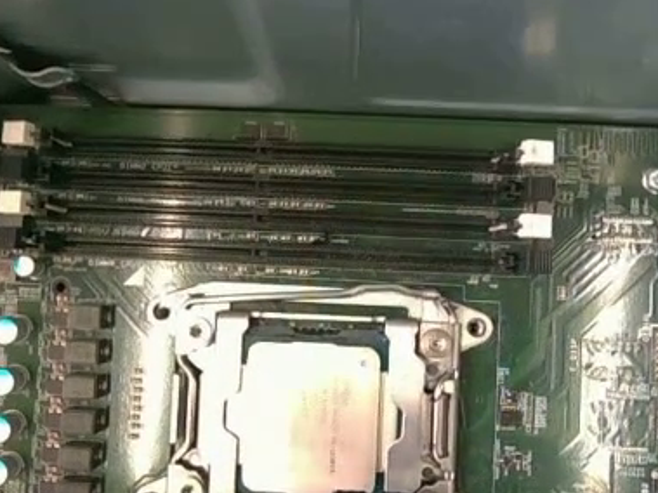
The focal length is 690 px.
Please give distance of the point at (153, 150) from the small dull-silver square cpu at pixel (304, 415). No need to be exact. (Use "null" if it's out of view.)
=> 9 cm
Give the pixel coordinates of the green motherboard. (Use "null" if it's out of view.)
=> (608, 356)
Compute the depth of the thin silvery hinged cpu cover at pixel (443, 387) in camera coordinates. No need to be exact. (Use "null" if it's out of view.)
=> 20 cm
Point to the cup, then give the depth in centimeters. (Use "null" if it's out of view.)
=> null
